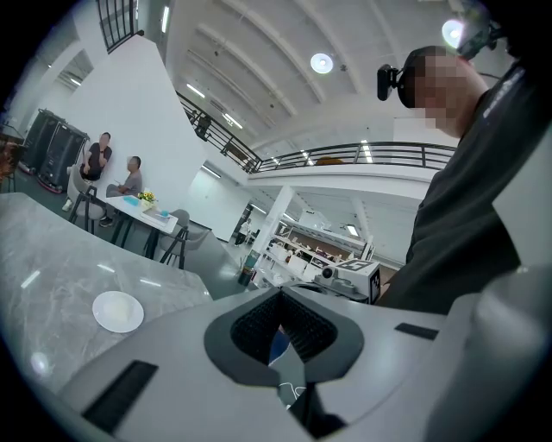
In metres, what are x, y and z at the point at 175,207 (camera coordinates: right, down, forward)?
(-2.246, -0.323, 2.416)

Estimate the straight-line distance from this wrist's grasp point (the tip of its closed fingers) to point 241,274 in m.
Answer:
2.501

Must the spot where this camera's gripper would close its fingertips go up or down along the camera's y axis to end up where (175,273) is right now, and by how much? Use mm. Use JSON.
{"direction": "down", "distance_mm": 201}

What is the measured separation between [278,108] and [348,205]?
16.577 ft

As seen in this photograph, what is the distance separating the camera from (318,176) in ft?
8.425

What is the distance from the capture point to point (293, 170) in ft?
10.138

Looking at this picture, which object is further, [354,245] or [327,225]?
[327,225]

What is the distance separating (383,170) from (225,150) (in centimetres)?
503.0

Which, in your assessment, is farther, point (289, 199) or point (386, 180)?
point (289, 199)

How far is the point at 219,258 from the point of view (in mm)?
3265

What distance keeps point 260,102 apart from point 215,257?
6.479 metres

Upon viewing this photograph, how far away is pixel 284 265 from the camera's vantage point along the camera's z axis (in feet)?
7.666

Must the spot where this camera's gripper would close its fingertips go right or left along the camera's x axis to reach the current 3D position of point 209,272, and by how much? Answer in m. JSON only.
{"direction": "left", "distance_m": 1.369}

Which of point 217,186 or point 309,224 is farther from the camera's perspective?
point 217,186

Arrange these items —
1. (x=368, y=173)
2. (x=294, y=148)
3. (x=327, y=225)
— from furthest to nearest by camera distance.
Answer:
1. (x=294, y=148)
2. (x=327, y=225)
3. (x=368, y=173)

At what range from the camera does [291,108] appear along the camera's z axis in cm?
438.2

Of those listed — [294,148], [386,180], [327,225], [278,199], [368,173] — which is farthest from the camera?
[294,148]

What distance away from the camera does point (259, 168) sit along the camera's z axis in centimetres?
495.4

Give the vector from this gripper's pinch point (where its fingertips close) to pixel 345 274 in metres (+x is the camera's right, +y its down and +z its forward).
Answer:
(0.100, 0.031, 0.076)

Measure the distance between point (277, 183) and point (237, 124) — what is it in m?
5.309

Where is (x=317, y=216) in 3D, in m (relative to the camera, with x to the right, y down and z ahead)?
(0.731, -0.110, 2.313)

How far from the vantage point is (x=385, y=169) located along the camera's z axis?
1571mm

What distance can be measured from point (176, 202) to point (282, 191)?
2.469m

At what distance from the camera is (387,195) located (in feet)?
5.078

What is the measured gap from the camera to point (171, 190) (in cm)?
227.6

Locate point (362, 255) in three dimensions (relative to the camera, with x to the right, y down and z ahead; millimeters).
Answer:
(1105, 428, 1492)

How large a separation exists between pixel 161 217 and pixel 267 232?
212.7cm
